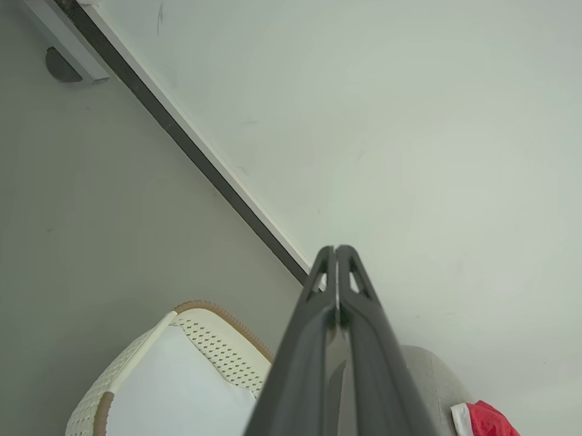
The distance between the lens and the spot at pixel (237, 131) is 28.5 in.
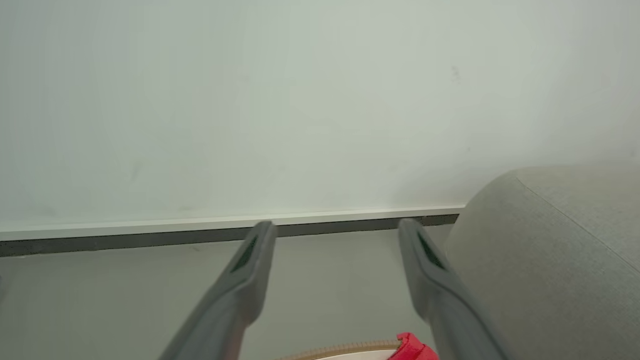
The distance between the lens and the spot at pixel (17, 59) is 17.6 in.
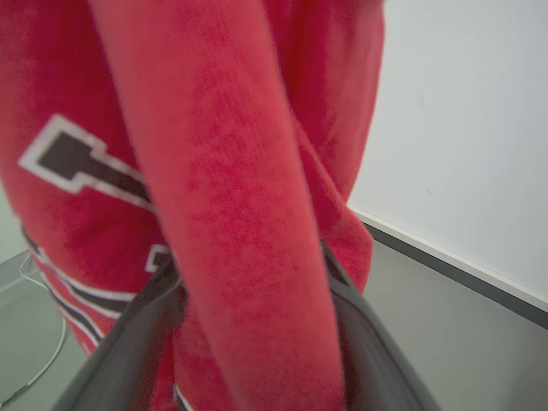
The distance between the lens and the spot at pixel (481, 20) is 18.1 in.
